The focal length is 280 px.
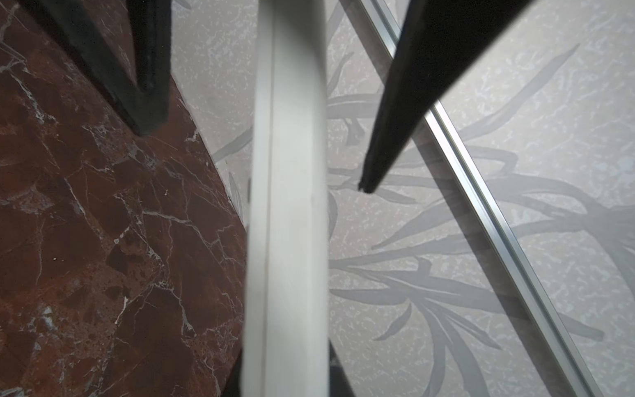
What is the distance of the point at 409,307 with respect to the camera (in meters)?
0.537

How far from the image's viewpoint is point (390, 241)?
0.532 metres

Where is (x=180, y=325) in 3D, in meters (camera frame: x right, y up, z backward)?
(-0.165, -0.142, -0.319)

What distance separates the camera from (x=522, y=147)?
0.474 m

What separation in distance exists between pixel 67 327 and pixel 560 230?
64.0 centimetres

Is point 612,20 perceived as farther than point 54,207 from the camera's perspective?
Yes

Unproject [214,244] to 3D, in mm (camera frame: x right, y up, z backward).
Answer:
(-169, -70, -434)

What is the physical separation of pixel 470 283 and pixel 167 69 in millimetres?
548

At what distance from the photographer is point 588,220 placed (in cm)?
46.9

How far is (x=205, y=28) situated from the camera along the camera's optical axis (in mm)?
553

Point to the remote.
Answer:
[289,194]

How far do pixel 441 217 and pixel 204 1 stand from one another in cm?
61.6

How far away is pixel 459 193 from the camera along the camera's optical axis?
1.641 feet

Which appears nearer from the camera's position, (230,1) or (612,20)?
(612,20)

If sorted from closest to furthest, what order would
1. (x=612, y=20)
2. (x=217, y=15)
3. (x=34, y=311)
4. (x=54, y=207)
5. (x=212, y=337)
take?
(x=34, y=311), (x=54, y=207), (x=212, y=337), (x=612, y=20), (x=217, y=15)

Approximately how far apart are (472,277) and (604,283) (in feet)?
0.546

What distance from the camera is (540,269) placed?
19.18 inches

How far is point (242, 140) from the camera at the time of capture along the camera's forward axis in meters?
0.565
